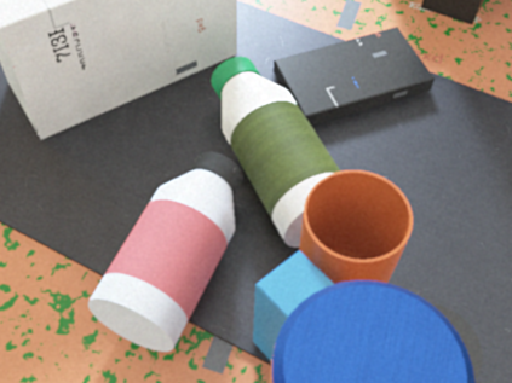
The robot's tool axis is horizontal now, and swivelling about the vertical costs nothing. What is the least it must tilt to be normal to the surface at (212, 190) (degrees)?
54 degrees
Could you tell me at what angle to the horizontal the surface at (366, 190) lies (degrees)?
89 degrees
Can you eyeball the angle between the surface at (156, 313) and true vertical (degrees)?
53 degrees
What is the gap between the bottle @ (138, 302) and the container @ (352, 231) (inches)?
1.5 inches
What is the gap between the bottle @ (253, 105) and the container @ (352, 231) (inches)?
0.2 inches
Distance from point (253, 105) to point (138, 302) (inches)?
5.4 inches
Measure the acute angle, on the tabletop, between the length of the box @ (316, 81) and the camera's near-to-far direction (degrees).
67 degrees
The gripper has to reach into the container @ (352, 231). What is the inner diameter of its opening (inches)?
1.9 inches
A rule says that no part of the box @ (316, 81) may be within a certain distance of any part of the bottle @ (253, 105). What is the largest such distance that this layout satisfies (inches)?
0.4 inches
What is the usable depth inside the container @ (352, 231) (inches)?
2.9 inches
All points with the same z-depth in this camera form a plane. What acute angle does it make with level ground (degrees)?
34 degrees
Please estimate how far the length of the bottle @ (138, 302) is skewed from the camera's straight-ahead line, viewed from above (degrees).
21 degrees
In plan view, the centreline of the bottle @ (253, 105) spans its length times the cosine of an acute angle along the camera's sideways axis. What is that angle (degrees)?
65 degrees
